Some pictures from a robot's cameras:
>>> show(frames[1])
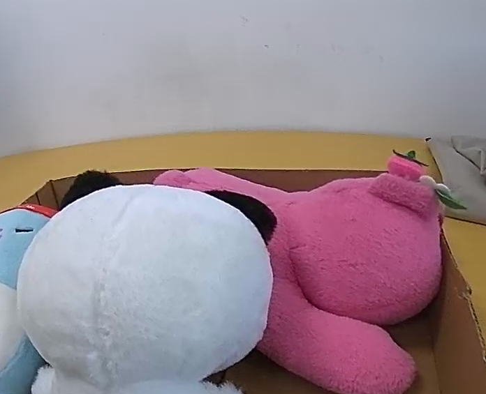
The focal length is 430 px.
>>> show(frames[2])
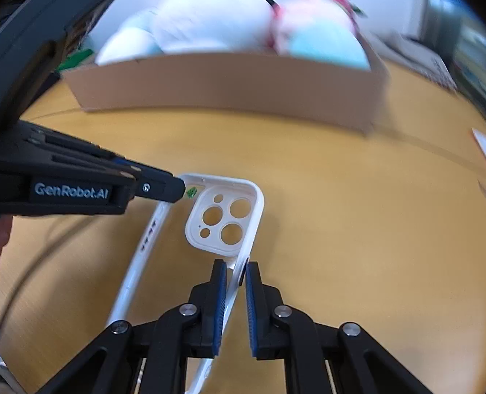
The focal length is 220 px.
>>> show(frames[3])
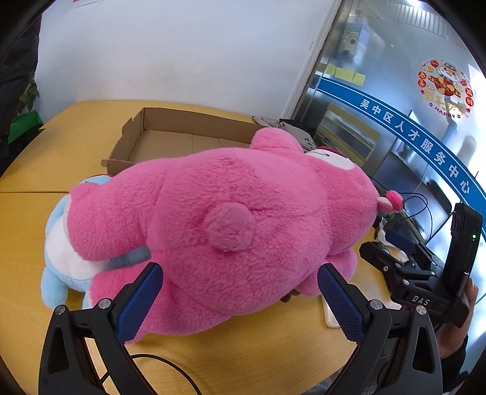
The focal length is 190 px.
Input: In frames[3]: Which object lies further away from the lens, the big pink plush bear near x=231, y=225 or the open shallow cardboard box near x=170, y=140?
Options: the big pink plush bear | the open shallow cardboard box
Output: the open shallow cardboard box
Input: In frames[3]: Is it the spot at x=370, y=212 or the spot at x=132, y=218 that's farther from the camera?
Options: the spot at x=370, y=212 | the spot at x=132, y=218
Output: the spot at x=370, y=212
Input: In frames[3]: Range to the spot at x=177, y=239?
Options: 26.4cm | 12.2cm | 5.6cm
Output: 12.2cm
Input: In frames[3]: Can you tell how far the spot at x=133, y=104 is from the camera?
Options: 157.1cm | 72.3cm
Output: 72.3cm
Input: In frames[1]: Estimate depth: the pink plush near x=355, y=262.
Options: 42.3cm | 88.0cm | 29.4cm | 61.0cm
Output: 29.4cm
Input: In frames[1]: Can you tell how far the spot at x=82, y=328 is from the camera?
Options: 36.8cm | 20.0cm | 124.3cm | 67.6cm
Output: 20.0cm
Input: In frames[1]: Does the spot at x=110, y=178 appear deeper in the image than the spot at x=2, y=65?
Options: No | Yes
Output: No
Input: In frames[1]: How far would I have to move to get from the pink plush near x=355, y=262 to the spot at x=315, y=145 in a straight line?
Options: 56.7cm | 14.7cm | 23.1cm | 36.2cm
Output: 56.7cm
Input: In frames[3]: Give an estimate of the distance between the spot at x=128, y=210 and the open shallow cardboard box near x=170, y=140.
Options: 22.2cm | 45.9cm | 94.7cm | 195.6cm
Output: 45.9cm
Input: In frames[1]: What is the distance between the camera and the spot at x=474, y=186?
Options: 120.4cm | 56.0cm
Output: 56.0cm
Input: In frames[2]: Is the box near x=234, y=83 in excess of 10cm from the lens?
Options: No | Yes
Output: Yes
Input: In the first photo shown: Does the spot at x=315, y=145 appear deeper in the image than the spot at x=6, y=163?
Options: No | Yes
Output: No
